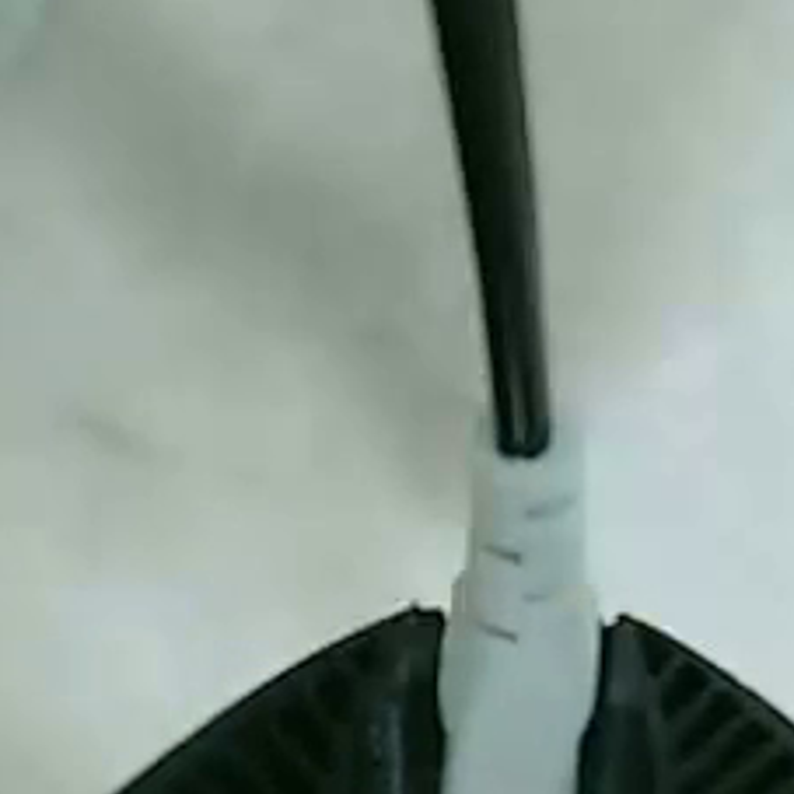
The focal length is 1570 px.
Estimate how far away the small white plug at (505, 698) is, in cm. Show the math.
True size ≈ 1.2 cm
Opposite edges: (439, 695), (593, 702)
Apparent size = √((593 - 439)² + (702 - 695)²) = 154 px
Distance = focal length · true size / apparent size = 1570 · 1.2 / 154 = 12.2 cm
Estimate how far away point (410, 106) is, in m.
0.11
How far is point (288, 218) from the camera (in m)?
0.12
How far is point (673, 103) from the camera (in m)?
0.11
